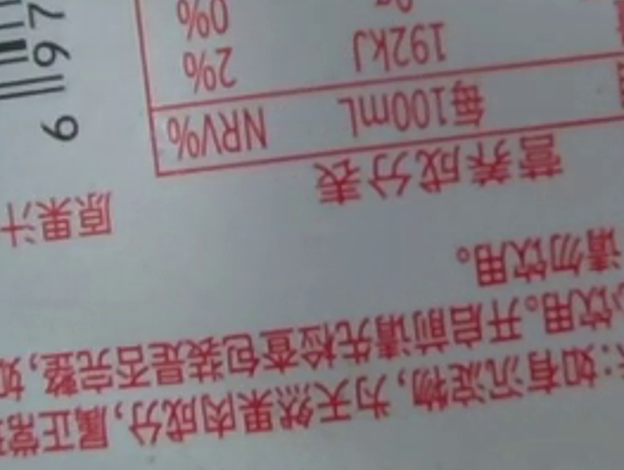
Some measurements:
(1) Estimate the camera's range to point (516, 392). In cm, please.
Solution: 4.7
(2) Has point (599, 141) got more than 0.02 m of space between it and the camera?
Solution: Yes.
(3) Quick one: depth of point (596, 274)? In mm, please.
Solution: 46
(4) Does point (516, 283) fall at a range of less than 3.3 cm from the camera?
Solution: No.
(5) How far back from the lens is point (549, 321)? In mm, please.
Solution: 46
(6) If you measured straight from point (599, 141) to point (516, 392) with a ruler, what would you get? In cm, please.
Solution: 1.3
